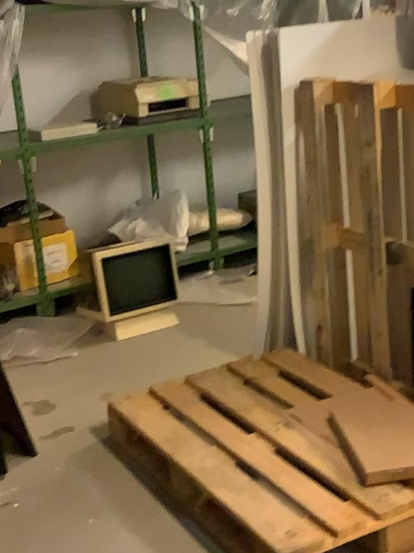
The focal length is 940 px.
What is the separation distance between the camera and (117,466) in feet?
10.6

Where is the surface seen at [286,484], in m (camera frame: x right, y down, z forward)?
(0.23, 0.60, 2.74)

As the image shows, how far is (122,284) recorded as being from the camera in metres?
4.51

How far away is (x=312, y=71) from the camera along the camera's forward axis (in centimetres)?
357

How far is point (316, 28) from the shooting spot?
3.62m

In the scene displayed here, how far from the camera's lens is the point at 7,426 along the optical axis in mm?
3414

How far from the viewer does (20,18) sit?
4.42 metres

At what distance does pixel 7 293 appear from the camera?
4.72 metres

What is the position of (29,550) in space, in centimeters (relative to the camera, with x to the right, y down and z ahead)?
(-52, 80, 281)

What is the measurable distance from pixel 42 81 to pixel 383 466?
107 inches

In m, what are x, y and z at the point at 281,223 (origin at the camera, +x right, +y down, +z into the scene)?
(0.30, -0.21, 3.70)

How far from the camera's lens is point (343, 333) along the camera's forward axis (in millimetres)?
3623

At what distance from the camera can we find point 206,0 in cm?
464
